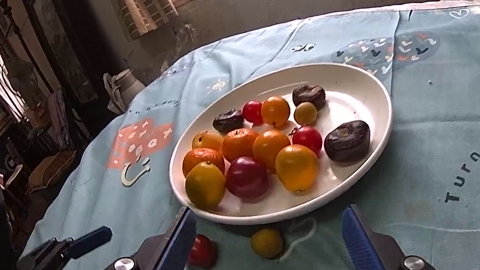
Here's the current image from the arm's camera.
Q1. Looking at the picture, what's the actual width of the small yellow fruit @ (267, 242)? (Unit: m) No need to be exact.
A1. Roughly 0.03m

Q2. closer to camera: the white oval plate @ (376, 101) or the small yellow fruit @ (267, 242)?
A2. The small yellow fruit

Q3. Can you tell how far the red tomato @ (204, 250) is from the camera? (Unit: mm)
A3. Roughly 215mm

